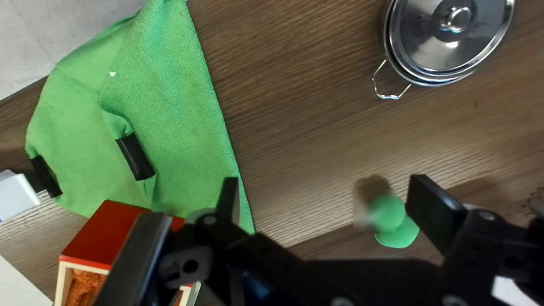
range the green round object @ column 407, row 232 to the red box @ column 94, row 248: 32 cm
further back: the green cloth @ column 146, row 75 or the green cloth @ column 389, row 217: the green cloth @ column 389, row 217
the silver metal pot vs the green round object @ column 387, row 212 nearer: the silver metal pot
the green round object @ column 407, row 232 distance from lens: 35 cm
